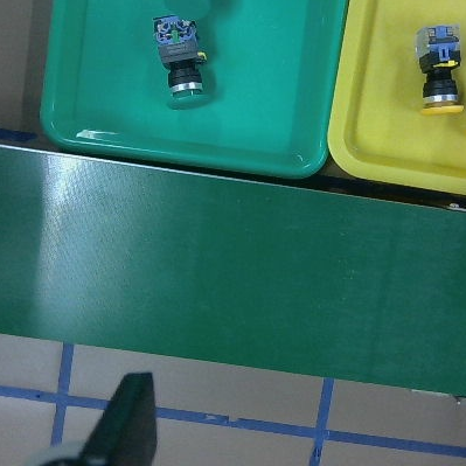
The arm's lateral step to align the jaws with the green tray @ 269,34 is 1.9 centimeters to the left.
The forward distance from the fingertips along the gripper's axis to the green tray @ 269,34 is 35.7 centimeters.
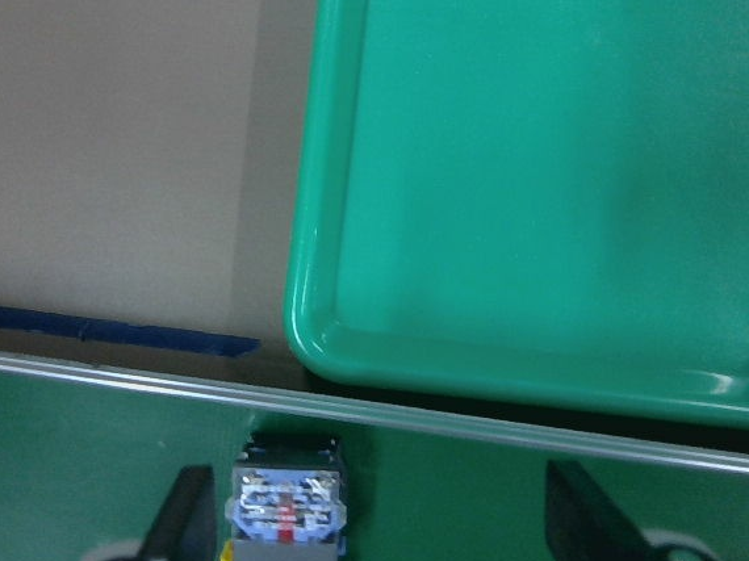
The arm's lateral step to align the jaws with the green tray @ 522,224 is 7.5 centimeters to the right.
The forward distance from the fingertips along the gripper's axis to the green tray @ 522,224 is 12.8 centimeters.
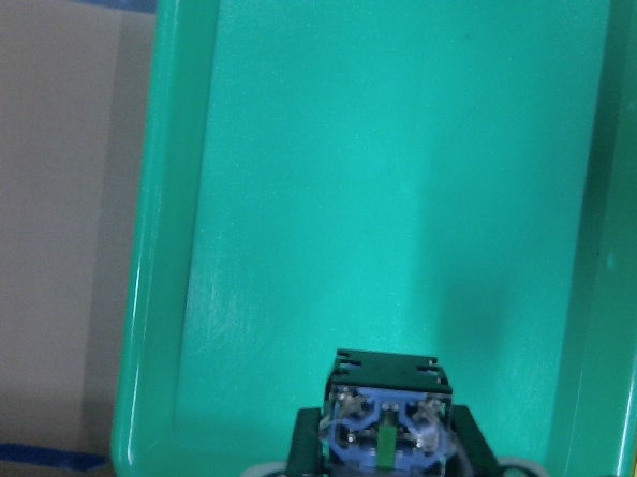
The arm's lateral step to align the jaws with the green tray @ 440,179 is 3.7 centimeters to the right.
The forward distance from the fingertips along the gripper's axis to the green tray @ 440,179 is 10.7 centimeters.
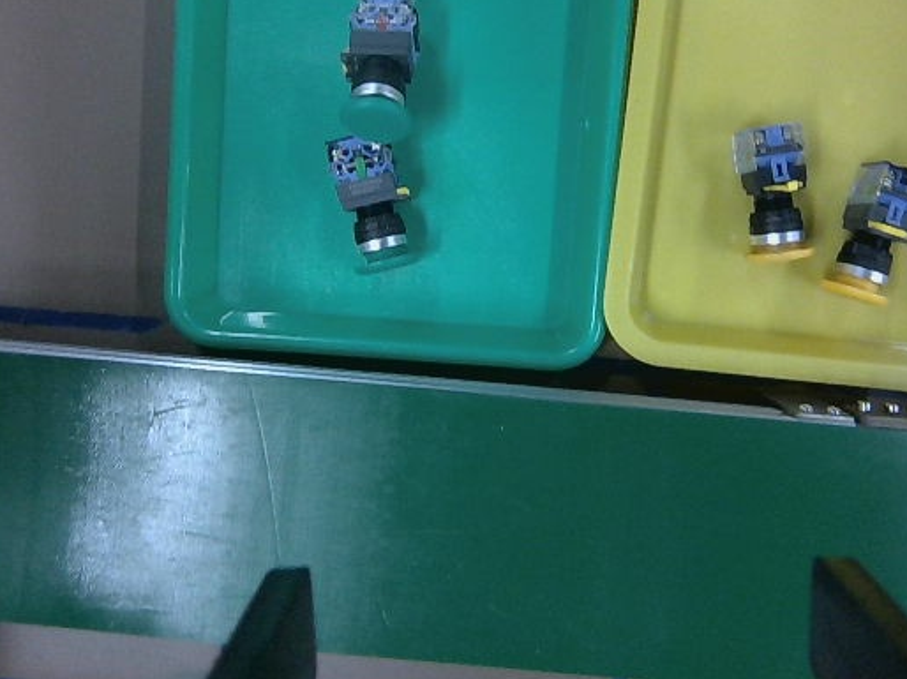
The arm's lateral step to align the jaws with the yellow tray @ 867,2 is 20.2 centimeters to the right.
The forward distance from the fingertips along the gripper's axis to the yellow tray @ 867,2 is 33.8 centimeters.
